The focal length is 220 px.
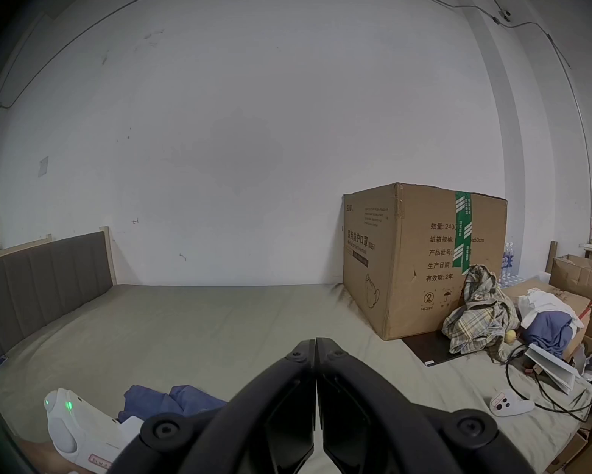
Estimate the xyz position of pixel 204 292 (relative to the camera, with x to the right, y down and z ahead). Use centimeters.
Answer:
(-48.9, 28.5, 105.8)

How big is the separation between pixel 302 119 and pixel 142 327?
1243 mm

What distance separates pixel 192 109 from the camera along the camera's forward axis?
3.432 feet

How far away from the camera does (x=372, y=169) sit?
1.131 metres

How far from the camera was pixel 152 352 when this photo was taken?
0.526 metres

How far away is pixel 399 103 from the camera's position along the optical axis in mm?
1070

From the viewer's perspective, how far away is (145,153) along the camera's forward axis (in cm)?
106.6

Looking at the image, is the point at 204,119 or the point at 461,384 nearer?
the point at 461,384

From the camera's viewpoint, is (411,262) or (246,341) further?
(246,341)

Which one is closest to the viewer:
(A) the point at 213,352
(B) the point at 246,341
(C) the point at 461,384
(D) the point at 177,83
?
(C) the point at 461,384

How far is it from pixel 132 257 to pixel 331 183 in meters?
1.314

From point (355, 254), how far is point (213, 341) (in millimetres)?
693

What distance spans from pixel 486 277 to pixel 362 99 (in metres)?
1.127

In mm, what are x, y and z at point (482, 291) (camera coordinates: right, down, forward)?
(592, 171, 497)

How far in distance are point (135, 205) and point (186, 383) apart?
3.731 feet

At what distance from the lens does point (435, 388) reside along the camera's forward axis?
356 mm

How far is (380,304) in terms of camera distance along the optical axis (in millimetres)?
655

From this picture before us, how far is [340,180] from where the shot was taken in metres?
1.136

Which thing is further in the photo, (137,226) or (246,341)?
(137,226)

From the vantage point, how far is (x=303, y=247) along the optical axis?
3.862 feet

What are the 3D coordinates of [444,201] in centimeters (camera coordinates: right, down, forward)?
(45.2, -11.7, 55.1)

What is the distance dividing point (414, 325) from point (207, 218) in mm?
1104

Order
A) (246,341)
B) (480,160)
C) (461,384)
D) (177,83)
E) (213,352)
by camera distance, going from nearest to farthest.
(461,384)
(213,352)
(246,341)
(177,83)
(480,160)
